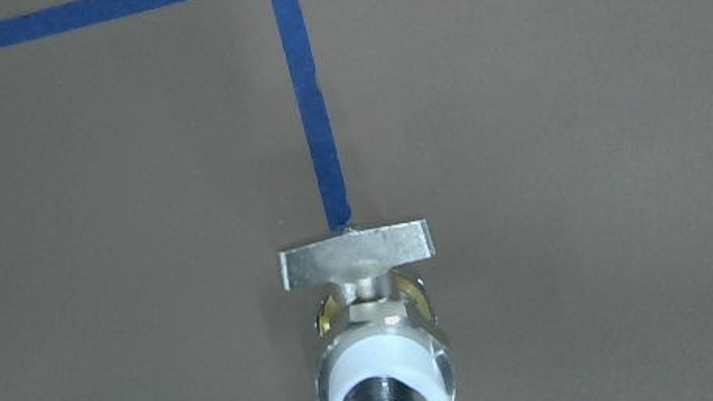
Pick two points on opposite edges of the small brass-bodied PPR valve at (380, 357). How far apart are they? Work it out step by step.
Actual size ~ 3.6 cm
Edge pixels: (318, 367), (446, 347)
Size in the image = sqrt((446 - 318)**2 + (367 - 347)**2) = 130 px
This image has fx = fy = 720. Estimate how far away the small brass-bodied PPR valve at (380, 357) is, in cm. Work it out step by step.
Depth = focal length * actual size / size in the image = 720 * 3.6 / 130 = 19.9 cm
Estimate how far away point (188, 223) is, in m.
0.28
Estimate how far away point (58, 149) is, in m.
0.28
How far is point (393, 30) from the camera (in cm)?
26.7
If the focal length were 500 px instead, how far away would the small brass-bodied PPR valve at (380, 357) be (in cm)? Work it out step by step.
Depth = focal length * actual size / size in the image = 500 * 3.6 / 130 = 13.8 cm
